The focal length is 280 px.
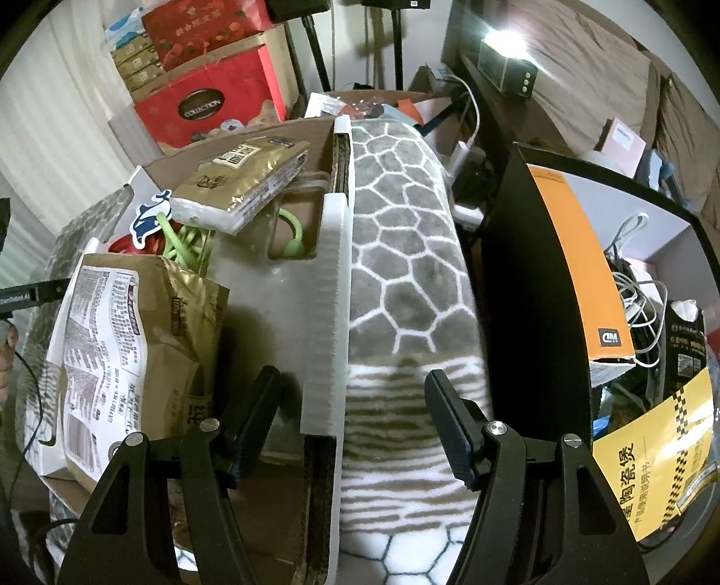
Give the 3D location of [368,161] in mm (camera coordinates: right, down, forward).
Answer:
(12, -115, 212)

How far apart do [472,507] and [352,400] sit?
0.281 ft

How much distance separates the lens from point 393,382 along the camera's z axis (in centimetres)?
13.4

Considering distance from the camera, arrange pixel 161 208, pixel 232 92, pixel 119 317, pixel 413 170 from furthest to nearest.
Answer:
pixel 232 92, pixel 413 170, pixel 161 208, pixel 119 317

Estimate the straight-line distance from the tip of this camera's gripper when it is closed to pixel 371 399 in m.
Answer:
0.016

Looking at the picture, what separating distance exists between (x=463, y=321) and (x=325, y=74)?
0.821 metres

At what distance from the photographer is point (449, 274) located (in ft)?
0.520

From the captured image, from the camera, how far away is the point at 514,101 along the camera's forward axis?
0.308 m

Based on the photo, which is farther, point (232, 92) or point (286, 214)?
point (232, 92)

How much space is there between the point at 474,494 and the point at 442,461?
0.026 meters

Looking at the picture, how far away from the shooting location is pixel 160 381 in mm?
87

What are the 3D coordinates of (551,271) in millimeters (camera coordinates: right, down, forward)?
(97, -13, 112)

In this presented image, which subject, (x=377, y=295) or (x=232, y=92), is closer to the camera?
(x=377, y=295)

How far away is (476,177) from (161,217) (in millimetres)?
405

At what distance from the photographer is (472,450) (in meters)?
0.067

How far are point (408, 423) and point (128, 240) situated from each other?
21.6cm

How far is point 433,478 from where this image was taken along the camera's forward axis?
0.358 feet

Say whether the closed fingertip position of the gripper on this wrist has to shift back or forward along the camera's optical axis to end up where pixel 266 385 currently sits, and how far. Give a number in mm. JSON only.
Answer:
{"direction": "back", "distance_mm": 30}

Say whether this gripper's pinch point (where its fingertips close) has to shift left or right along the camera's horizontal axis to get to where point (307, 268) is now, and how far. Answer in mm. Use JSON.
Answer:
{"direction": "left", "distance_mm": 26}

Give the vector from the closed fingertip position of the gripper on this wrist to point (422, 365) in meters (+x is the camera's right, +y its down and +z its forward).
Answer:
(0.034, -0.002, 0.007)

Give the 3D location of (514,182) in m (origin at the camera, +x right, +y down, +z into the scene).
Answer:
(0.106, -0.077, 0.150)

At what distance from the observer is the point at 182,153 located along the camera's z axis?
0.160 meters

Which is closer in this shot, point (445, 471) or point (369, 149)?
point (445, 471)

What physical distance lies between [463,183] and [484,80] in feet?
0.786

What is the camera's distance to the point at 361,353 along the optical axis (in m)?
0.143

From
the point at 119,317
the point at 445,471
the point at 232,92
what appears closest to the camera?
the point at 119,317

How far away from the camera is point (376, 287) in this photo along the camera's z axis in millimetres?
160
